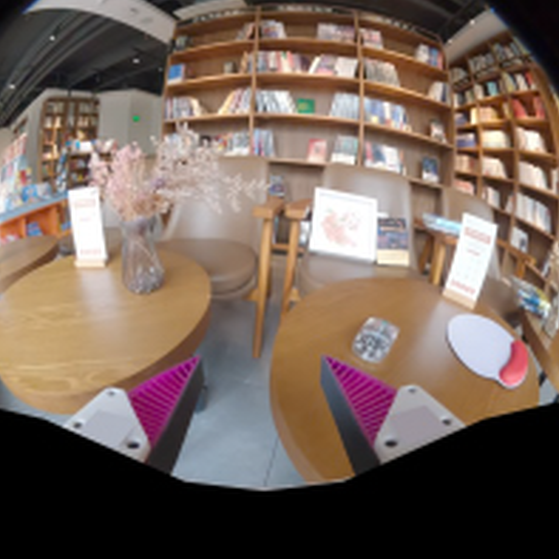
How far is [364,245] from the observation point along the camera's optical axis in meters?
1.03

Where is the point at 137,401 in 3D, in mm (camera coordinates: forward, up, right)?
(91, -58, -64)

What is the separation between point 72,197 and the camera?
1.565ft

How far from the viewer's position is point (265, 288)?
97.1 cm

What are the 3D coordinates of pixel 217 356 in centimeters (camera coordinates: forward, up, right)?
(110.3, -36.2, -28.7)

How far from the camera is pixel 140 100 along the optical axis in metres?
4.08

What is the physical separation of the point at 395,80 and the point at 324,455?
2303mm

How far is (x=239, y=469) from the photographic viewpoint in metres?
0.62

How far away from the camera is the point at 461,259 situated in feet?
1.68

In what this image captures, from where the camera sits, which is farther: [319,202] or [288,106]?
[288,106]

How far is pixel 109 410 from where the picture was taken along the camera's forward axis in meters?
0.07

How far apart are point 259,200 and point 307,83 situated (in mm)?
1401

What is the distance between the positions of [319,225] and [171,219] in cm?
73.3

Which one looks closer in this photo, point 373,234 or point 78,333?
point 78,333

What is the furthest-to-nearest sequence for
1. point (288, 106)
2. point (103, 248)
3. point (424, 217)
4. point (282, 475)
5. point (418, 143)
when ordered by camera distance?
point (418, 143) > point (288, 106) > point (424, 217) > point (282, 475) > point (103, 248)

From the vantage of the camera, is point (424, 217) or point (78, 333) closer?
point (78, 333)

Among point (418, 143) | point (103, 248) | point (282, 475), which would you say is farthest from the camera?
point (418, 143)

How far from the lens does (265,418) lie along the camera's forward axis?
2.715ft

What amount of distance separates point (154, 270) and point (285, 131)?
2.01m

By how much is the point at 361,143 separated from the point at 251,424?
1.98 m

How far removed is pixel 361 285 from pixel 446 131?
6.911 feet

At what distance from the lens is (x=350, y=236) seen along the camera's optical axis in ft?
3.42

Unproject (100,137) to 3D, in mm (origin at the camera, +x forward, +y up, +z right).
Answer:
(3876, 3250, -4109)
